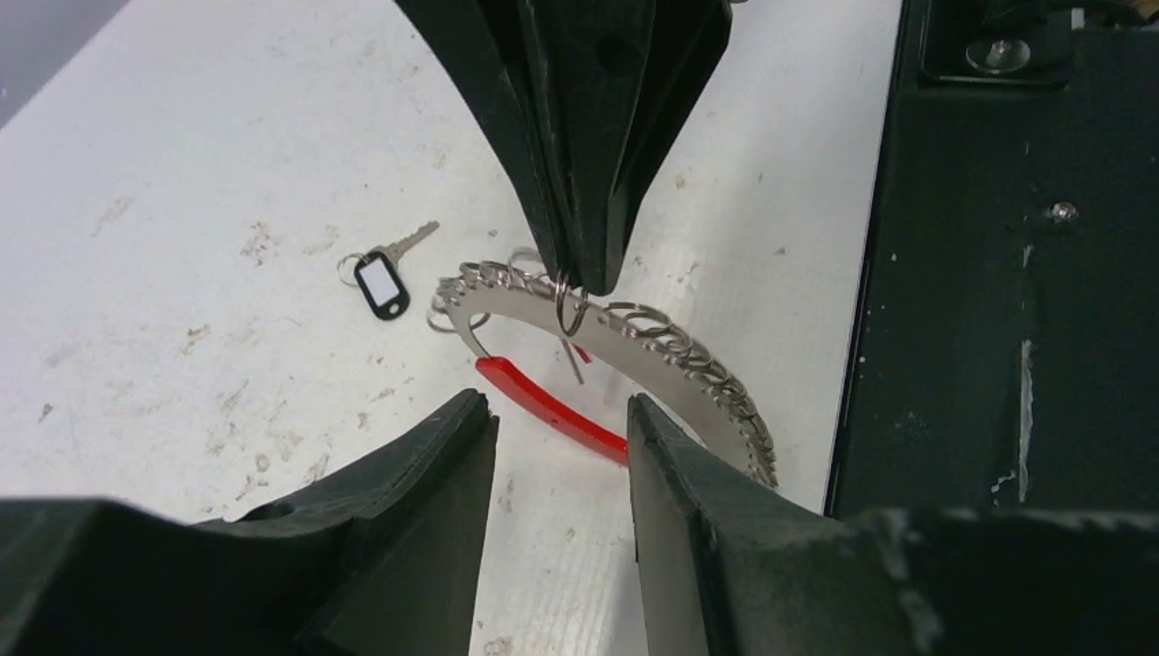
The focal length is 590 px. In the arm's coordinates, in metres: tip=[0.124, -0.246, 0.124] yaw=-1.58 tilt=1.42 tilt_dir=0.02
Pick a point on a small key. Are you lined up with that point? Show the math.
Small key: at (376, 272)
Where the gripper would land if lowered vertically: (618, 515)
Gap right in the image ≈ -0.133 m
Gap up in the image ≈ 0.140 m
Image right, in the arm's axes = (cos(yaw), sin(yaw)) = (cos(-1.58), sin(-1.58)) = (-0.009, -1.000)
Image up, in the arm's axes = (-sin(yaw), cos(yaw)) = (1.000, -0.009)
Move = gap right × image right + gap up × image up = -0.133 × (-0.009, -1.000) + 0.140 × (1.000, -0.009) = (0.141, 0.132) m
Target = tip + move = (0.124, -0.246) + (0.141, 0.132) = (0.265, -0.114) m
Distance to move = √(0.141² + 0.132²) = 0.193 m
Lined up (within 0.02 m)? 0.193 ≥ 0.02, so no
